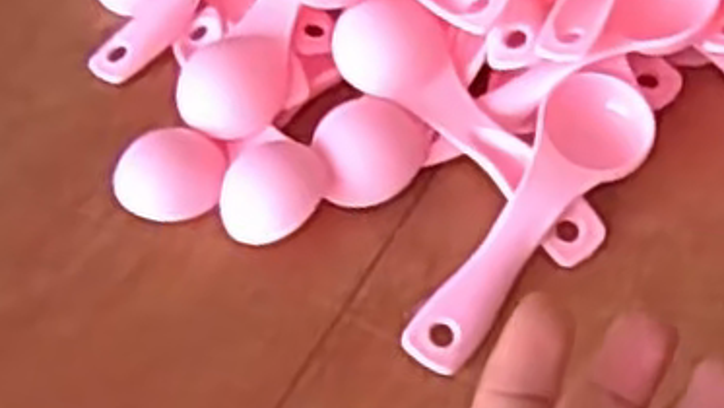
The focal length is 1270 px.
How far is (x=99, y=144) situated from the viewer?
45.4cm

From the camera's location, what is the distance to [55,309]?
0.41 metres

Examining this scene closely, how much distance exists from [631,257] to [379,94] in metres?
0.10

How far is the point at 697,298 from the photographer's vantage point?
15.31 inches

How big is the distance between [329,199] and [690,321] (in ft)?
0.40

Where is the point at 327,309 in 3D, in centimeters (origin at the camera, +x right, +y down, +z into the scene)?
(-1.1, 3.3, 39.8)

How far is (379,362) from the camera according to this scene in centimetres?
38.3

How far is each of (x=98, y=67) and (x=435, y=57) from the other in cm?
12.6

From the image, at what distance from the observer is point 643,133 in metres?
0.41

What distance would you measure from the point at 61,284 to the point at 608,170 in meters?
0.18

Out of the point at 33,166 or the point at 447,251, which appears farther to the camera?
the point at 33,166

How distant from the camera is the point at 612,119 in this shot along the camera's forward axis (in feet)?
1.34

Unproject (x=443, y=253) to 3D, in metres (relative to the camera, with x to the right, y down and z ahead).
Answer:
(0.026, 0.016, 0.408)

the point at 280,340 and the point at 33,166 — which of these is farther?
the point at 33,166

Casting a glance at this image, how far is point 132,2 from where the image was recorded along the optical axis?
0.49m

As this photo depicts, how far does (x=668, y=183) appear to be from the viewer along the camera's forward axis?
416 millimetres

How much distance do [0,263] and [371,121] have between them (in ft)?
0.42

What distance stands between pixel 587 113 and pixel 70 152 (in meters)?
0.18

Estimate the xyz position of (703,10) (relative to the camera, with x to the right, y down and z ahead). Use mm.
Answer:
(112, -64, 412)

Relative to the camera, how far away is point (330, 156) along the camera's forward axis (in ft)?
1.36
